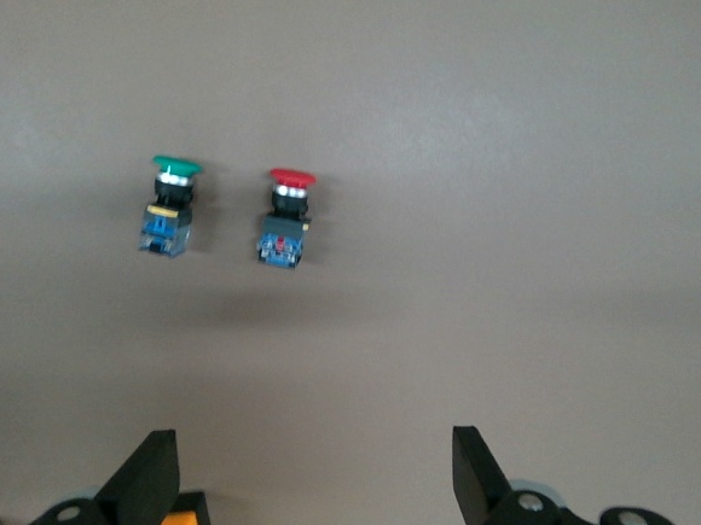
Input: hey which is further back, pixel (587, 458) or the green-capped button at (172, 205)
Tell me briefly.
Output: For pixel (587, 458) versus the green-capped button at (172, 205), the deeper object is pixel (587, 458).
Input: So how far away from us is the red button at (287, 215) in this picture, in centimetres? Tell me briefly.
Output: Measured from the camera, the red button at (287, 215) is 38.6 centimetres away.
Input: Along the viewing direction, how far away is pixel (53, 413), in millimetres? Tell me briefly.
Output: Pixel (53, 413) sits 442 millimetres from the camera.
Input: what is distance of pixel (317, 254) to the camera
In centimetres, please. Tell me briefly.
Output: The camera sees pixel (317, 254) at a depth of 41.7 centimetres.
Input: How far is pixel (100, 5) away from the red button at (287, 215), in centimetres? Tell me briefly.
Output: As the crow flies, pixel (100, 5) to the red button at (287, 215) is 22.4 centimetres.
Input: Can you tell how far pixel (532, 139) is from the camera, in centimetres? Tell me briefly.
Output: The estimated depth of pixel (532, 139) from the camera is 40.0 centimetres.
